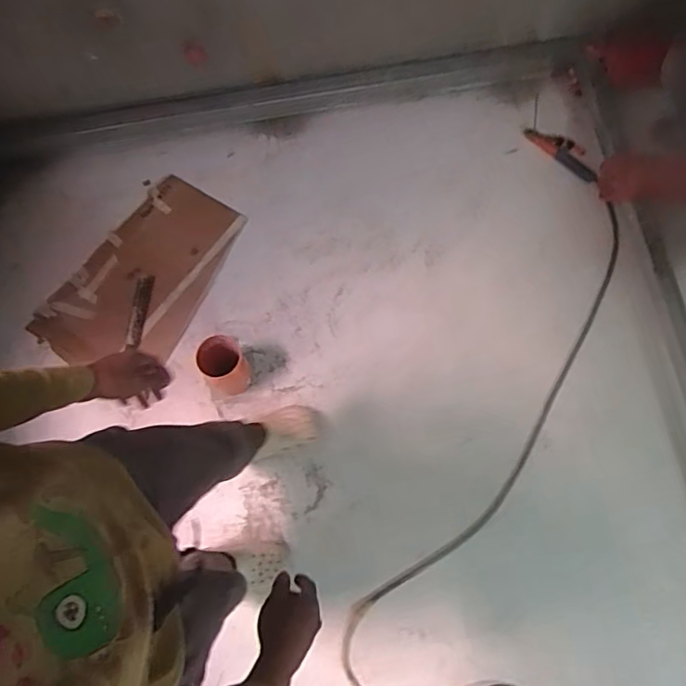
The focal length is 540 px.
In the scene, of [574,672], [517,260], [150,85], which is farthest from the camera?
[517,260]

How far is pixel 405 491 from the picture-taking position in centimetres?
139.9

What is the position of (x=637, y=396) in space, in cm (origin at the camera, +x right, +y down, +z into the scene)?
(88.4, 16.0, 163.4)

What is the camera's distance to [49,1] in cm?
114.1

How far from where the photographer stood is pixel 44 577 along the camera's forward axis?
0.335m

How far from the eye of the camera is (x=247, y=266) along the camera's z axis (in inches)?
61.54

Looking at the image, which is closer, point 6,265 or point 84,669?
point 84,669

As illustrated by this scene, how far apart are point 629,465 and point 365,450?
31.80 inches

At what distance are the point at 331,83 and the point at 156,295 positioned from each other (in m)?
0.776

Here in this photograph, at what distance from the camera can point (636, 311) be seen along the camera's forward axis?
1.570m

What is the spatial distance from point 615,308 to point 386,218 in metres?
0.722

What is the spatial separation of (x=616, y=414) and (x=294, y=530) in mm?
1026

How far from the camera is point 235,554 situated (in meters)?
1.344

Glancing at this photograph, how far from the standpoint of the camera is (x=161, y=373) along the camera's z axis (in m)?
0.751

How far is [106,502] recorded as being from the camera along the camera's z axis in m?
0.503

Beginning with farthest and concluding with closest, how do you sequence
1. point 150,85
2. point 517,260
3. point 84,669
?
1. point 517,260
2. point 150,85
3. point 84,669

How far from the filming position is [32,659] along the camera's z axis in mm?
283

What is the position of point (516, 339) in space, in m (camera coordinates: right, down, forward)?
(0.469, -0.009, 1.468)

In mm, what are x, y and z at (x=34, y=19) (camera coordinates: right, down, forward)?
(-668, -700, 1179)

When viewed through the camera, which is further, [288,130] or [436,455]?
[288,130]

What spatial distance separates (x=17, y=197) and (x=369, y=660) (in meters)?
1.617

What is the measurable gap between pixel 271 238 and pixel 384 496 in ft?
2.570

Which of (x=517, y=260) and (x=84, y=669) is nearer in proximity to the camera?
(x=84, y=669)
